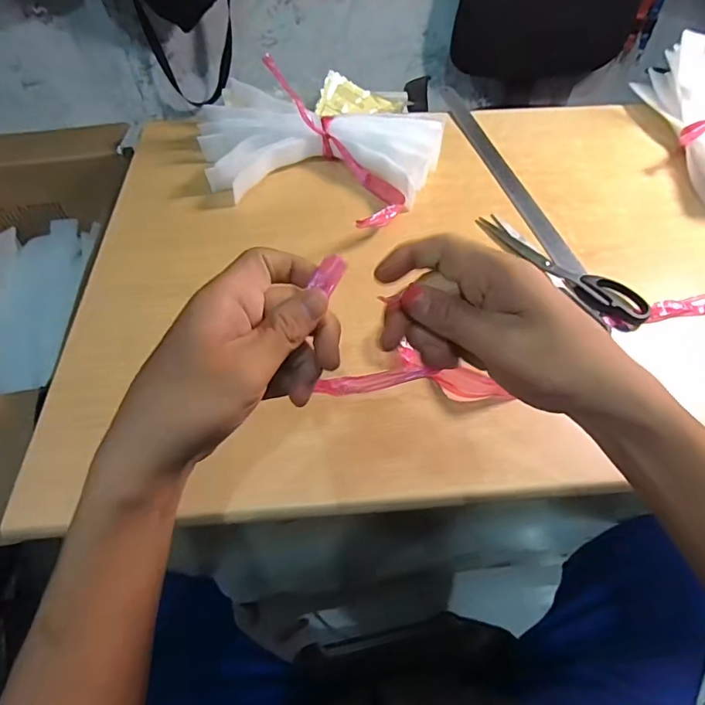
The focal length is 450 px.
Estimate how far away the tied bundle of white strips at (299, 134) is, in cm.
57.3
